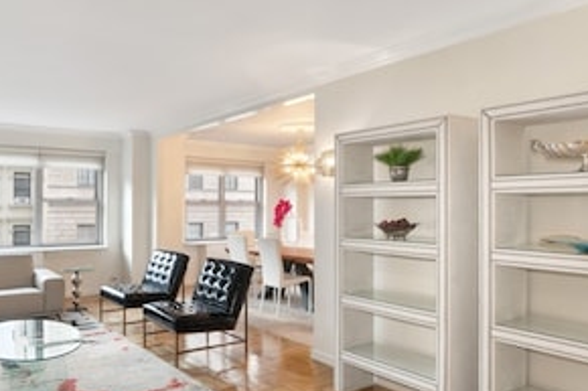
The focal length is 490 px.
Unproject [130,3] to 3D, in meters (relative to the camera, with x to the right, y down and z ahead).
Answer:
(-0.91, -1.05, 2.61)

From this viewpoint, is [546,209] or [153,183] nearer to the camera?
[546,209]

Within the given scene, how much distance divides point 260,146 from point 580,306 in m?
6.23

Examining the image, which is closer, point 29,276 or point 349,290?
point 349,290

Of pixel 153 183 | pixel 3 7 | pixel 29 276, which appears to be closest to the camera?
pixel 3 7

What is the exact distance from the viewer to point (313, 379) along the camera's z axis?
379 centimetres

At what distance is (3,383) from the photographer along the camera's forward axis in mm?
3134

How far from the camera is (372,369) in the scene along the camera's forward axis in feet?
11.2

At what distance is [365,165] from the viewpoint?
150 inches

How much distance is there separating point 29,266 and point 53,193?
154cm

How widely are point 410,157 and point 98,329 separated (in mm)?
3423

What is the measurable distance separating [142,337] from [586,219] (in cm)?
358

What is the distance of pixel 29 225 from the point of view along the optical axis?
619 centimetres

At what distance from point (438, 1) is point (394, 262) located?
5.74ft

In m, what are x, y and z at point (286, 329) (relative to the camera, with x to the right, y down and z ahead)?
(-0.13, 1.43, 5.27)

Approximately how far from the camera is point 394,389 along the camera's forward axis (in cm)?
370

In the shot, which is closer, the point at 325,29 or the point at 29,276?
the point at 325,29

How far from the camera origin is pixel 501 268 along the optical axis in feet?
9.62

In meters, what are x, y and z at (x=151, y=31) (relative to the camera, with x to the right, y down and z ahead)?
(-0.93, -1.04, 3.06)

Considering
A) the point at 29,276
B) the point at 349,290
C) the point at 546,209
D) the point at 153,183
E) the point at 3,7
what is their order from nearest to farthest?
the point at 3,7
the point at 546,209
the point at 349,290
the point at 29,276
the point at 153,183

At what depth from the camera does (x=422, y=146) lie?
3672 mm

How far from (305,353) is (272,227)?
4.65 metres

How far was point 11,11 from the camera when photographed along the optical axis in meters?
2.58
